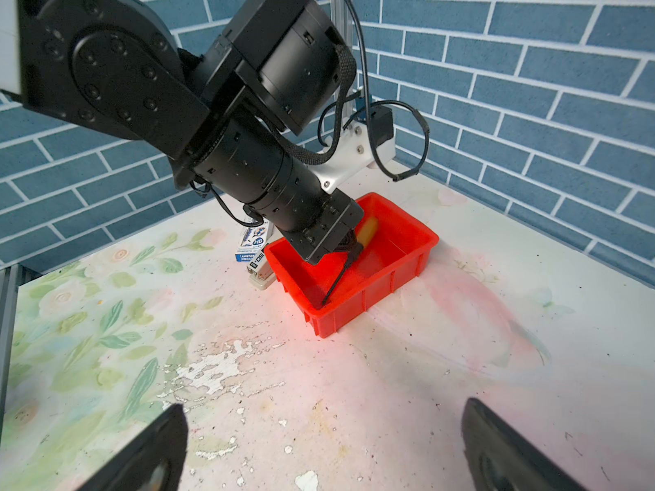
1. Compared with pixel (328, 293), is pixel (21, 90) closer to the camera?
yes
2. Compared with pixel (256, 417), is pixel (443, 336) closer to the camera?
no
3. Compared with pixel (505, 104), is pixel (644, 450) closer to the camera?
yes
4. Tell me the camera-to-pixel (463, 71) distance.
It's about 46.8 centimetres away.
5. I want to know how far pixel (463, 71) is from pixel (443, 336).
My estimate is 40.0 centimetres.
